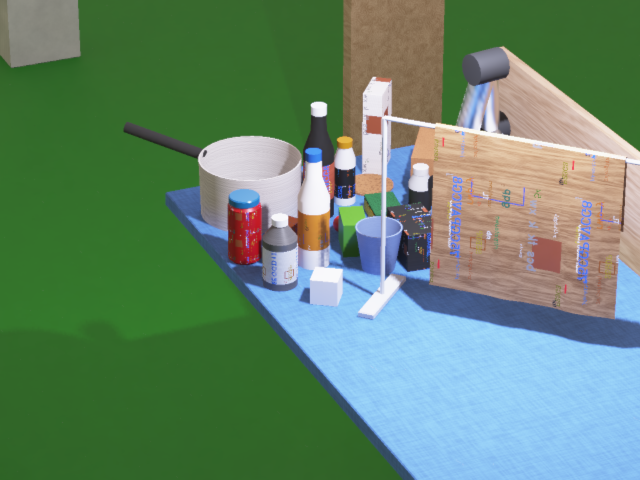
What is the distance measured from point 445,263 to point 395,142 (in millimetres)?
1785

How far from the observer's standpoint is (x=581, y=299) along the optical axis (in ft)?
14.433

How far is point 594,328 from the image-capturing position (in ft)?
14.732

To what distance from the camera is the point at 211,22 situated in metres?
7.880

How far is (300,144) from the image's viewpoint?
708.5 cm

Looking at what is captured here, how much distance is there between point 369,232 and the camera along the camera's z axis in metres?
4.698

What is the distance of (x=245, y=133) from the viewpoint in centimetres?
715.0

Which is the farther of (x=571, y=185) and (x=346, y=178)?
(x=346, y=178)

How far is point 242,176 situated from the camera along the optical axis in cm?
496.9

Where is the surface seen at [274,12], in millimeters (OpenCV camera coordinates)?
(-144, -720, 7954)

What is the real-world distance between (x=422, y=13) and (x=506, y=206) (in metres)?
1.798

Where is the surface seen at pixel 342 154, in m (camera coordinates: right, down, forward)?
(0.044, -0.166, 4.878)

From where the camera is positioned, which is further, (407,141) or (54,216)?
(54,216)

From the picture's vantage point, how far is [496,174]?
4368mm

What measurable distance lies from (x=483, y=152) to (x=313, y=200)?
0.402 metres

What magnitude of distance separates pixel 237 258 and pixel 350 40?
148.4 centimetres

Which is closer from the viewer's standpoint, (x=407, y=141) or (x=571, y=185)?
(x=571, y=185)
